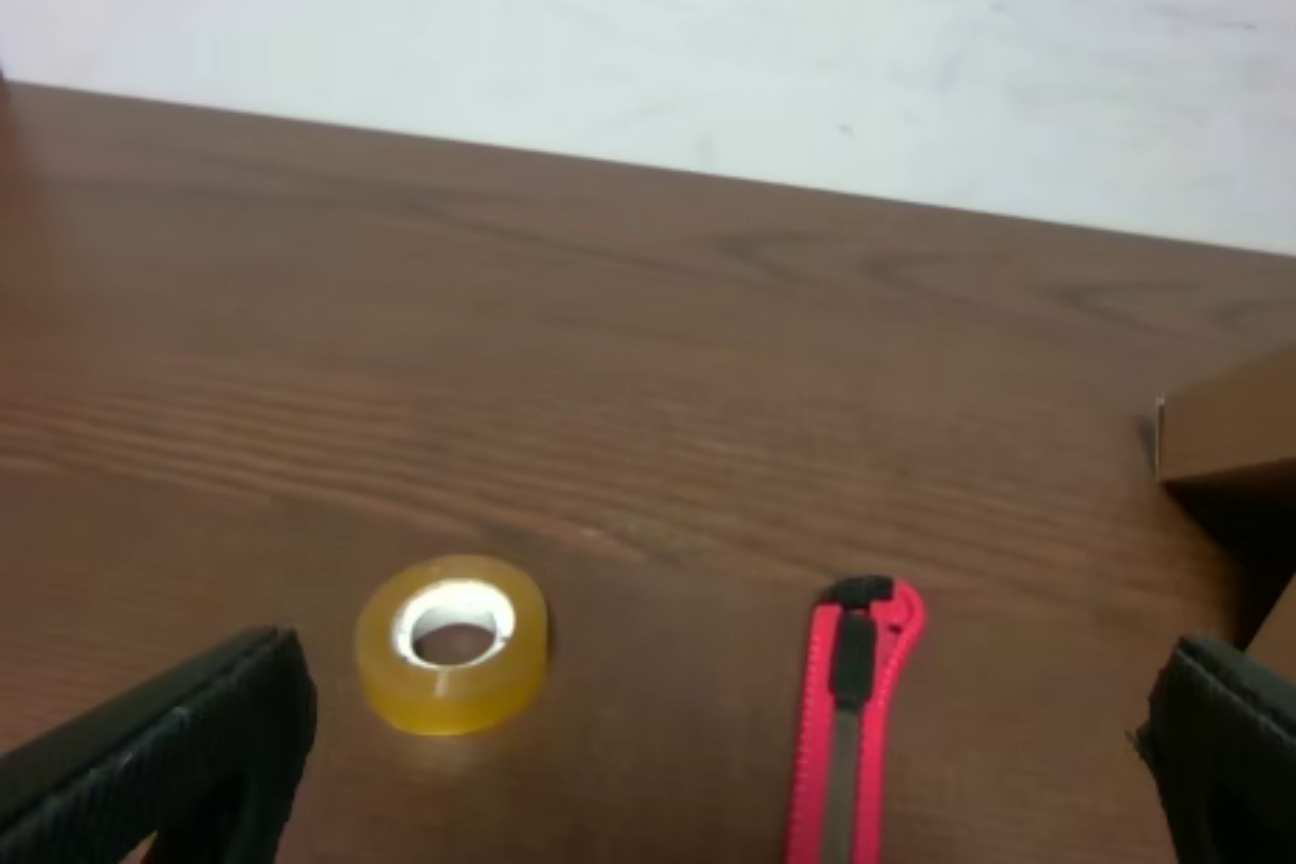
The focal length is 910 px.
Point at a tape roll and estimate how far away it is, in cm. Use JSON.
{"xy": [458, 587], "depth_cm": 28.9}
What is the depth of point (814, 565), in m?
0.335
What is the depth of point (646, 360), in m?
0.433
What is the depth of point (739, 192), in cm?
59.9
